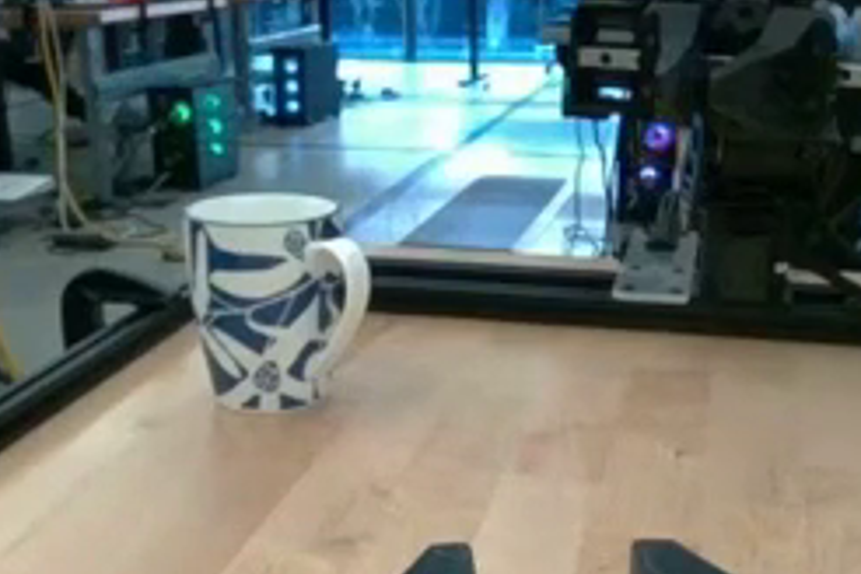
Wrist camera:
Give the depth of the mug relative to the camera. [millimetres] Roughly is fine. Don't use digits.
five hundred ninety-two millimetres
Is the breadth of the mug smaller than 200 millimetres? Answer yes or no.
yes
